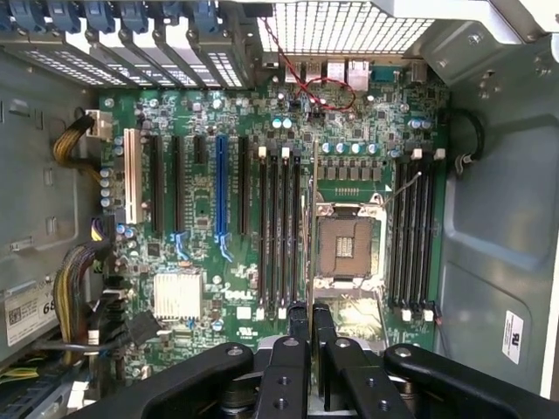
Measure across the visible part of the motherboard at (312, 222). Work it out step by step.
True size ≈ 30.7 cm
Edge pixels: (115, 235), (441, 214)
Apparent size = √((441 − 115)² + (235 − 214)²) = 327 px
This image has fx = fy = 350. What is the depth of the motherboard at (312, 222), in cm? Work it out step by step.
Distance = focal length × true size ÷ apparent size = 350 × 30.7 ÷ 327 = 32.9 cm
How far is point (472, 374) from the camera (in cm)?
8.9
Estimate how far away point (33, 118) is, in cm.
24.7
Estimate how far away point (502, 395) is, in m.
0.079
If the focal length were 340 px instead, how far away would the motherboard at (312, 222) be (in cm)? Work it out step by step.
Distance = focal length × true size ÷ apparent size = 340 × 30.7 ÷ 327 = 31.9 cm
